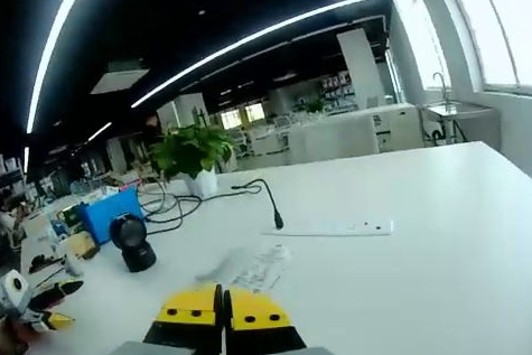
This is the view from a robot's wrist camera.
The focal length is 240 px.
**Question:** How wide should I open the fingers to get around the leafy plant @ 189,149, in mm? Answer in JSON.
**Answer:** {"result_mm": 210}

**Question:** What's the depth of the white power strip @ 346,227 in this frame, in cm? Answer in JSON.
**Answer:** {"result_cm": 44.3}

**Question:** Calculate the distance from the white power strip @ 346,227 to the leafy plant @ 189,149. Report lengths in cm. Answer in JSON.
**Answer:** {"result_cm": 67.1}

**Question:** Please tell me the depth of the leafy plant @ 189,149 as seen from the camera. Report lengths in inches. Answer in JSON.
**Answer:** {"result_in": 36.7}

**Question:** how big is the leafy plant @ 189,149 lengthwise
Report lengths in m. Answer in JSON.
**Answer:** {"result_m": 0.331}

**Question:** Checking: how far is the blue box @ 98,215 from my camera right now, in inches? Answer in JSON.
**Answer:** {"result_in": 28.6}

